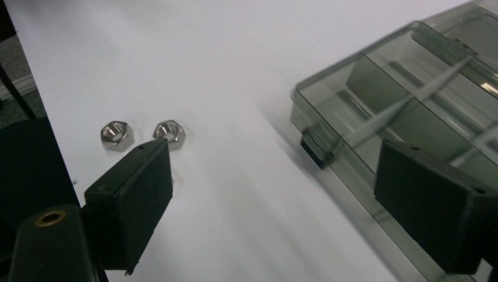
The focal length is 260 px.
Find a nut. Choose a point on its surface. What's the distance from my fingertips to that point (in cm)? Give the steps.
Where the fingertips would meet: at (268, 155), depth ≈ 11.2 cm
Nut: at (116, 132), depth ≈ 19.4 cm
Ahead = object depth - fingertip depth = 19.4 - 11.2 = 8.2 cm
Right of the fingertips ≈ -10.9 cm
Down from the fingertips ≈ -1.3 cm
Total distance = √(ahead² + right² + down²) = √(8.2² + (-10.9)² + (-1.3)²) = 13.7 cm
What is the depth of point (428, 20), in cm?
22.5
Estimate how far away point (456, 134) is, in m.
0.159
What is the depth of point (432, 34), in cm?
20.3
